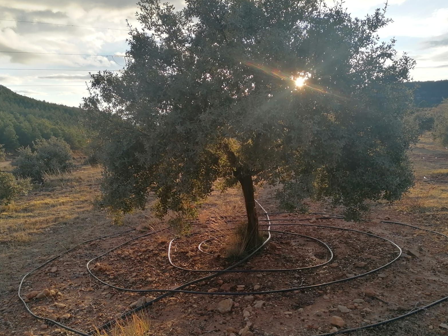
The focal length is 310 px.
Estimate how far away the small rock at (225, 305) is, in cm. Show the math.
Edges: (216, 305), (232, 305)
Physical size: about 24.3 cm
Size in the image = 232 - 216 = 16 px
Distance from the camera = focal length * physical size / size in the image = 310 * 24.3 / 16 = 470.8 cm
